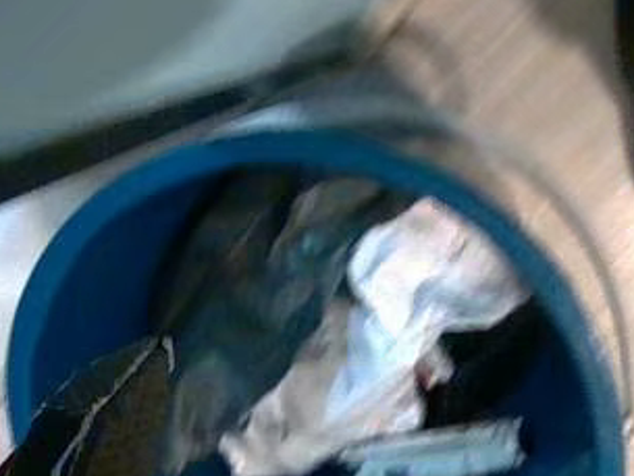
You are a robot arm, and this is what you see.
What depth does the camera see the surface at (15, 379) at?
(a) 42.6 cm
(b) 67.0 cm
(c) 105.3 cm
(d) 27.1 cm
(a) 42.6 cm

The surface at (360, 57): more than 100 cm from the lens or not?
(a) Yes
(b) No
(b) No

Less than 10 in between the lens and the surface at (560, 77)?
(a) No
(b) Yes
(a) No

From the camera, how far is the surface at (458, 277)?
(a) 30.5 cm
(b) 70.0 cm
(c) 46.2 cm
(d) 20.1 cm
(c) 46.2 cm

